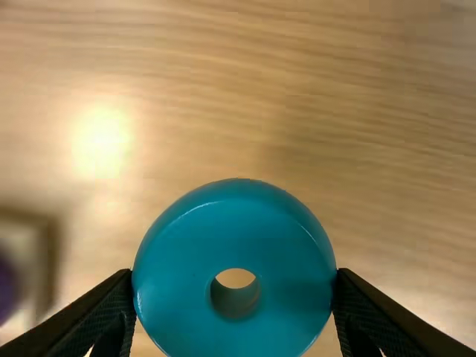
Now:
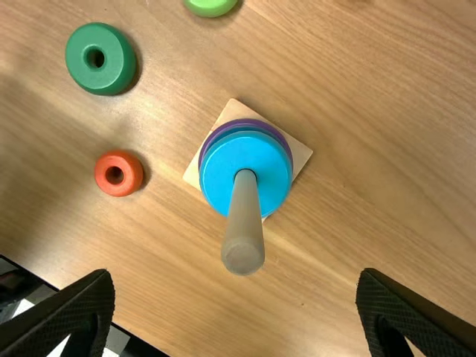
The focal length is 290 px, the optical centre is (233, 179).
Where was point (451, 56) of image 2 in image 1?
[154, 34]
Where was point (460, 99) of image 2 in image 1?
[199, 85]
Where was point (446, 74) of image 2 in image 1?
[162, 60]
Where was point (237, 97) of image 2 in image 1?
out of view
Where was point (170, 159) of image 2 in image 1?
out of view
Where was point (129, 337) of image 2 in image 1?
out of view
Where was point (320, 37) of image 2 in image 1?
out of view
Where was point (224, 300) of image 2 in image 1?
out of view
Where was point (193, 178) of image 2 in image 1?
out of view
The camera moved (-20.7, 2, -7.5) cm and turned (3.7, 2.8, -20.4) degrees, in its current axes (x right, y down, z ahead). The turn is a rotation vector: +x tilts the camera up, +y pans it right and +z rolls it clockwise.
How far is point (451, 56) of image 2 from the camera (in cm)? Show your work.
Same point in image 1: (154, 34)
Lens distortion: small
With the camera's turn undone = (154, 34) rotated by (-3.7, -2.8, 20.4) degrees = (193, 35)
Parallax in x = 193 - 451 = -258 px
Pixels from centre = 193 - 233 = -40 px
Depth = (focal length * move right - pixels from centre * move ahead) / parallax = (290 * (-20.7) - (-40) * (-7.5)) / (-258) = (-6003 - 300) / (-258) = -6303 / (-258) = 24.4 cm
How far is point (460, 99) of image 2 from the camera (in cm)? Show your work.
Same point in image 1: (199, 85)
Lens distortion: small
With the camera's turn undone = (199, 85) rotated by (-3.7, -2.8, 20.4) degrees = (217, 96)
Parallax in x = 217 - 460 = -243 px
Pixels from centre = 217 - 233 = -16 px
Depth = (focal length * move right - pixels from centre * move ahead) / parallax = (290 * (-20.7) - (-16) * (-7.5)) / (-243) = (-6003 - 120) / (-243) = -6123 / (-243) = 25.2 cm
